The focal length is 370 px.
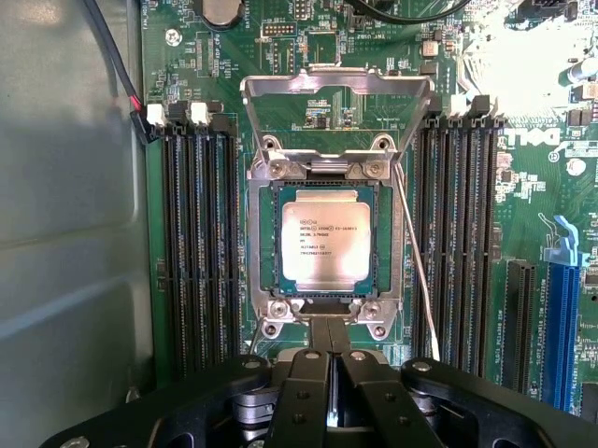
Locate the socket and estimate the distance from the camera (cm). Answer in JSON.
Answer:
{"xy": [260, 279], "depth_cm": 18.9}

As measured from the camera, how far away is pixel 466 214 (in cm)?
17.9

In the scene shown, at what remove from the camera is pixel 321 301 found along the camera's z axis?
0.605ft

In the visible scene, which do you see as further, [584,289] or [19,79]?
[584,289]

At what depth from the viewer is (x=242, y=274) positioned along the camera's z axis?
0.624 ft

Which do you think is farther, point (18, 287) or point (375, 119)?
point (375, 119)

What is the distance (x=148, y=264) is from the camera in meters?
0.20

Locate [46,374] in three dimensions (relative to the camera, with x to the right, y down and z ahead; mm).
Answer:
(-86, 50, 124)

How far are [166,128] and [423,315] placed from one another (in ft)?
0.51

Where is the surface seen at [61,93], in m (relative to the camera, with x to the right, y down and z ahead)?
(-0.084, -0.048, 0.129)

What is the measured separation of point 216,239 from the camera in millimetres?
188

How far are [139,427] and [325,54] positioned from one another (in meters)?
0.17

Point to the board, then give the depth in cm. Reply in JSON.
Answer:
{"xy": [307, 36], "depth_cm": 17.8}

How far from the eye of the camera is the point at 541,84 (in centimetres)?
17.5

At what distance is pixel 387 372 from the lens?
0.10 meters

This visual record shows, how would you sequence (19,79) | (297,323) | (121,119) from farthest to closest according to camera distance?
(297,323)
(121,119)
(19,79)

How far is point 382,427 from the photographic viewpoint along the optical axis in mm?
73

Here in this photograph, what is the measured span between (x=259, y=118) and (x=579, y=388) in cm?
21.6

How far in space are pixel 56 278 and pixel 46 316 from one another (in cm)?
1.3
